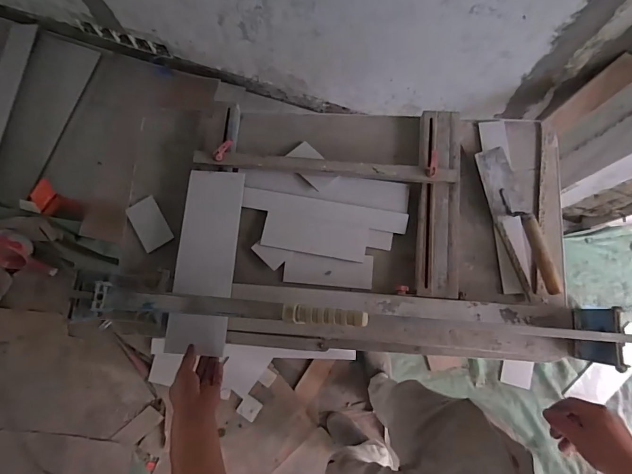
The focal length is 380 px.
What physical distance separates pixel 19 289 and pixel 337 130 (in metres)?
1.52

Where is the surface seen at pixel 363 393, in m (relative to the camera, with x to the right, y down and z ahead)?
(0.186, 0.606, 1.474)

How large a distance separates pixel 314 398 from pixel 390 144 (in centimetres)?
103.5

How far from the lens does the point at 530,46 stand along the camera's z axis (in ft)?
3.14

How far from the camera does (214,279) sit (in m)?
0.81

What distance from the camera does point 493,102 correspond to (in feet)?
4.01

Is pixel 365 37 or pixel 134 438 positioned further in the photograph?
pixel 134 438

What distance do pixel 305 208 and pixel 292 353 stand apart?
2.740 feet

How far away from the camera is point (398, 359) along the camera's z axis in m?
1.50

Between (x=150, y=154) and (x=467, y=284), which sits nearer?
(x=467, y=284)

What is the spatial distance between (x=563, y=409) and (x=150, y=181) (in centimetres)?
96.7

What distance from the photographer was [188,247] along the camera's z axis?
830 millimetres

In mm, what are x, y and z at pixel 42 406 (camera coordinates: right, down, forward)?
(-1114, 691, 1545)

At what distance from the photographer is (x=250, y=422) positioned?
1452 mm

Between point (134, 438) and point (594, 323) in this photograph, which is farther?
point (134, 438)

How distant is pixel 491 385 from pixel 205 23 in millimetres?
1728

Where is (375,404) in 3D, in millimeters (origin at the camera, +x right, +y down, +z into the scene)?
(197, 558, 1262)

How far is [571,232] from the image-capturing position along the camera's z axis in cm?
156.9

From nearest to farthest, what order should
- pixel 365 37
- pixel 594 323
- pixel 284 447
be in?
pixel 594 323 < pixel 365 37 < pixel 284 447

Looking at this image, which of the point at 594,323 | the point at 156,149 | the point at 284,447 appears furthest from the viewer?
the point at 284,447

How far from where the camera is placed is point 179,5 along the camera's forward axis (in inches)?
51.89

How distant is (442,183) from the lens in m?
0.83

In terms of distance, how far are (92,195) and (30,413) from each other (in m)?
0.92
